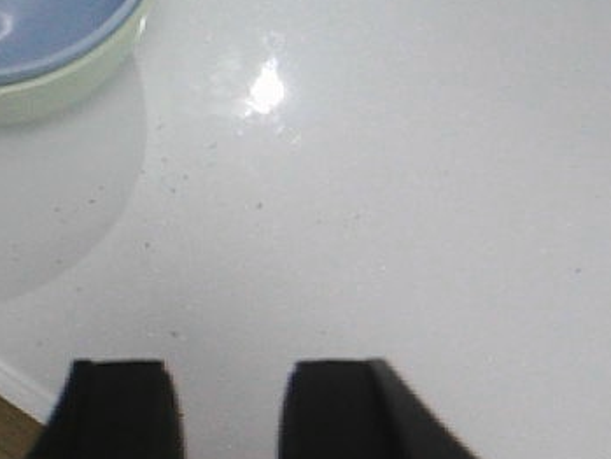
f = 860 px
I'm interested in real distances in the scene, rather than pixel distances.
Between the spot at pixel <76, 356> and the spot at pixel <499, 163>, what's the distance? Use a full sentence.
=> The spot at pixel <76, 356> and the spot at pixel <499, 163> sit about 18.5 cm from each other.
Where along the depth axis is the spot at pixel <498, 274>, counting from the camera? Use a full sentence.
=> From where the picture was taken, the spot at pixel <498, 274> is about 34.0 cm away.
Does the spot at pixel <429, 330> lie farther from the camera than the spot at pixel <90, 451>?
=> Yes
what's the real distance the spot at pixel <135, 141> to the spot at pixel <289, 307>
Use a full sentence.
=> The Euclidean distance from the spot at pixel <135, 141> to the spot at pixel <289, 307> measures 9.3 cm.
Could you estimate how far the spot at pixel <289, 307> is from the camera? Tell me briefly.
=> The depth of the spot at pixel <289, 307> is 32.4 cm.
